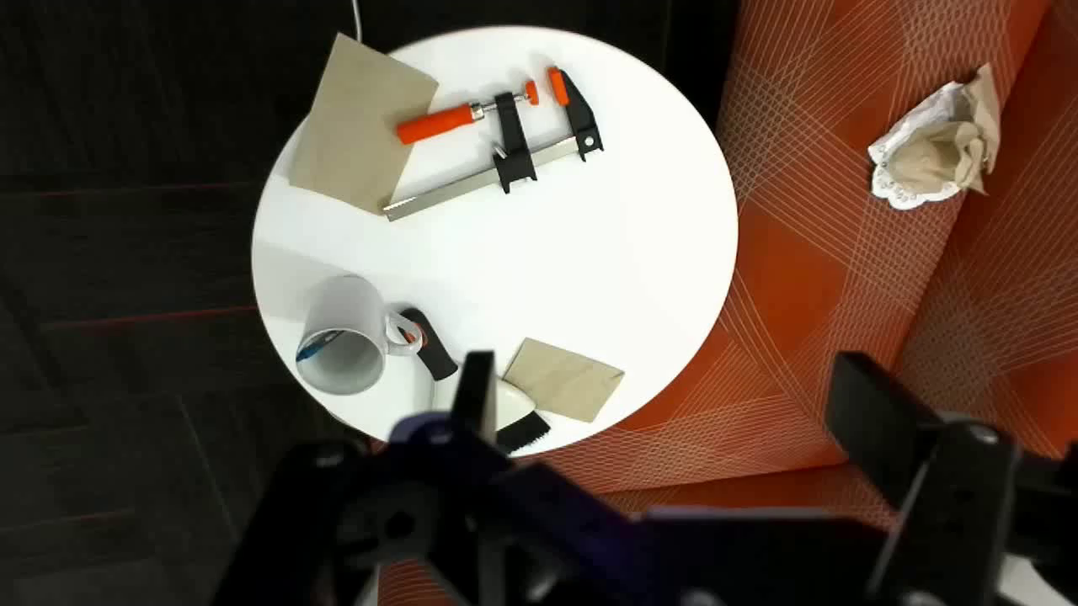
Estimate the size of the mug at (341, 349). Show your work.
Actual size ≈ 12.3 cm
Edge pixels: (310, 384), (384, 303)
Size in pixels = √((384 - 310)² + (384 - 303)²) = 110 px
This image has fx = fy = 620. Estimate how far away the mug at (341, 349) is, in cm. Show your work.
Depth = focal length · actual size / size in pixels = 620 · 12.3 / 110 = 69.3 cm
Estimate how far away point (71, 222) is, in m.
1.290
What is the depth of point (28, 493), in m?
1.611
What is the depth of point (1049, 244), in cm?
103.8
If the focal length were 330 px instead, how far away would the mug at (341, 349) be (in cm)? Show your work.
Depth = focal length · actual size / size in pixels = 330 · 12.3 / 110 = 36.9 cm
